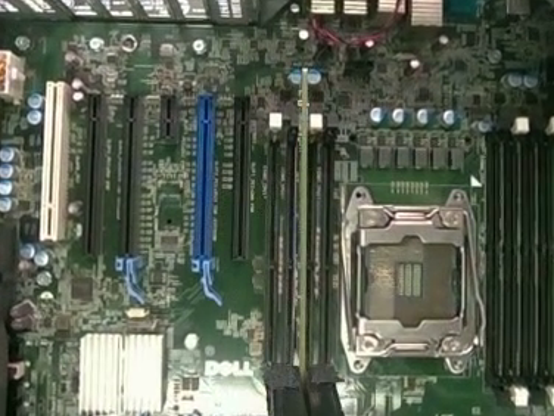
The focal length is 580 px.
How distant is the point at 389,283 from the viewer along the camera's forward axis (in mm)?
328

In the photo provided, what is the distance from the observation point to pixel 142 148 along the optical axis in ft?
1.066

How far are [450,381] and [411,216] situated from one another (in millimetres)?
95

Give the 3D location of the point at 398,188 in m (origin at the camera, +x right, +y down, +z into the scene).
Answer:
(0.069, -0.012, 0.330)

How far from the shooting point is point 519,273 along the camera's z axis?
332 mm

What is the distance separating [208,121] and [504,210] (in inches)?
6.88

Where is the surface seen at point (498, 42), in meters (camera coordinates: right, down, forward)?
(0.129, -0.097, 0.332)

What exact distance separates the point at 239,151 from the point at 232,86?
1.47 inches

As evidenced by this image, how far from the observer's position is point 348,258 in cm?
32.8

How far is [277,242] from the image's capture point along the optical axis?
327 millimetres

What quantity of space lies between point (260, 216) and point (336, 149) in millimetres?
57

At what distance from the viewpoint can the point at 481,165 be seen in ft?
1.089

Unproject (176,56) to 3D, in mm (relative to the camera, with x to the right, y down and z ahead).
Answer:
(-57, -86, 325)

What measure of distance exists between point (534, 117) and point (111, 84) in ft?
0.797

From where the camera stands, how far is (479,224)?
0.332m

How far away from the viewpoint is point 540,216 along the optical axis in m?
0.332

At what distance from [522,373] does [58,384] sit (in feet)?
0.846

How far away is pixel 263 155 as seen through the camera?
0.327 m
